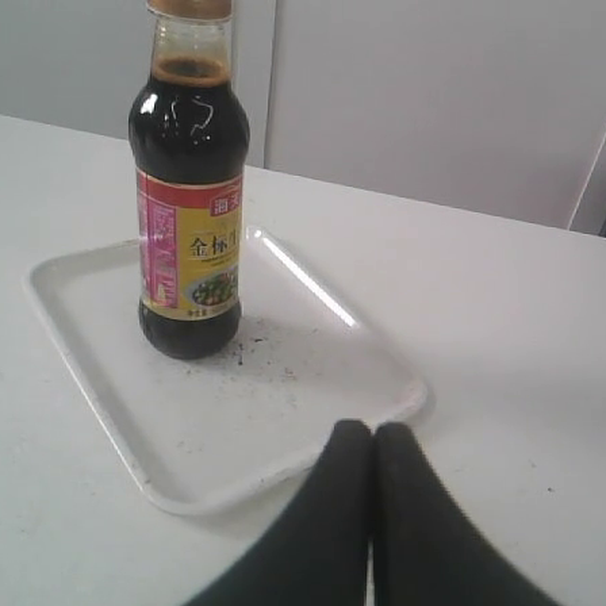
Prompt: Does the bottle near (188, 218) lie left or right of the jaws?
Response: Left

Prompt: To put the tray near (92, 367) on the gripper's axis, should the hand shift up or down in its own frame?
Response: Down

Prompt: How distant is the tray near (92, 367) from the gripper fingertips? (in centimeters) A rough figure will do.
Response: 35 cm

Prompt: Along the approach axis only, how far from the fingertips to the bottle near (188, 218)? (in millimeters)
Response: 268 mm

